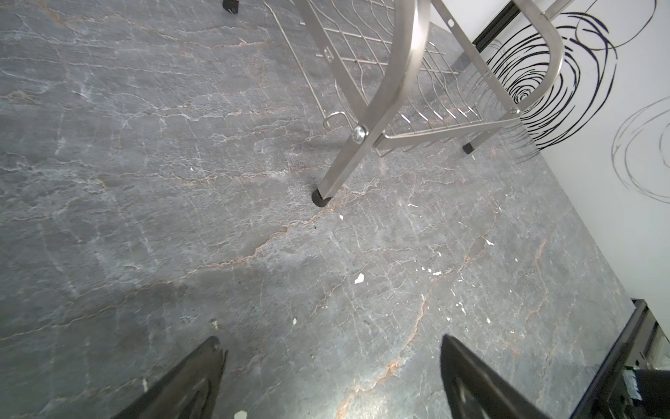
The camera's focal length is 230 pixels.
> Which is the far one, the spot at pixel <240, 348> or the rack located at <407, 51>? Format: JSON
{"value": "spot at pixel <240, 348>"}
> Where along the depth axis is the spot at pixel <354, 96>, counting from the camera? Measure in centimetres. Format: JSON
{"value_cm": 16}
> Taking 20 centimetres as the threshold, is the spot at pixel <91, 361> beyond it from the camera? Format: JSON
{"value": false}
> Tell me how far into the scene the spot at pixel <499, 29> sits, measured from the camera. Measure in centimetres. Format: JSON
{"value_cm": 68}
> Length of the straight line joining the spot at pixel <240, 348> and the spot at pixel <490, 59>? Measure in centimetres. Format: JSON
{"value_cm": 94}
